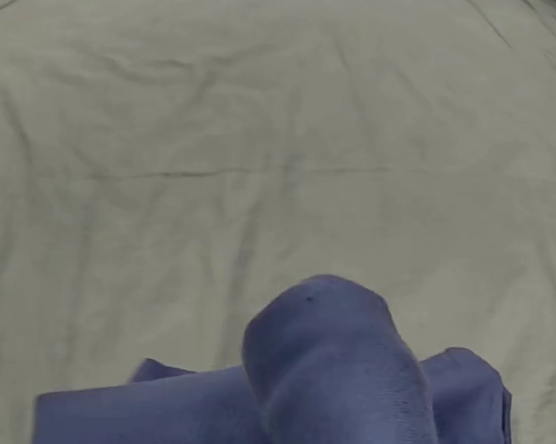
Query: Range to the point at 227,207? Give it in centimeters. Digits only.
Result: 24.2
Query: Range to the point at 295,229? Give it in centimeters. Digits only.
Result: 23.3
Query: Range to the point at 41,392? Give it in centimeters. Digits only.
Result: 16.9
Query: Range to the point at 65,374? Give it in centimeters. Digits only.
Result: 17.5
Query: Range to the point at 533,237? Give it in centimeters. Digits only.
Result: 24.2
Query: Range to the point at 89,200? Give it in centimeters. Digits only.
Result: 24.4
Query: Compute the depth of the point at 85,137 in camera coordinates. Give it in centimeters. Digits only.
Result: 28.5
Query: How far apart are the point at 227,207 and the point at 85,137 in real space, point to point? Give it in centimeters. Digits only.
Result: 13.4
